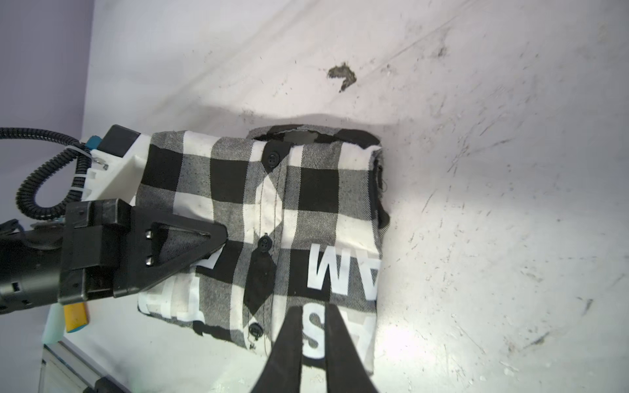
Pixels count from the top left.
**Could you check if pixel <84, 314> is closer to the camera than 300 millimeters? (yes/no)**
No

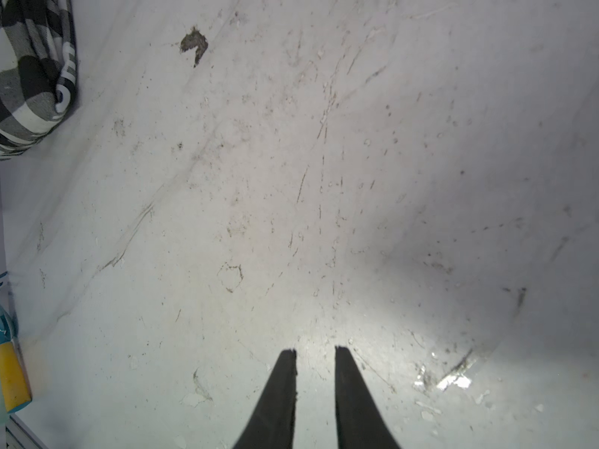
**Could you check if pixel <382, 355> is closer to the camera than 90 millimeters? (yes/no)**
No

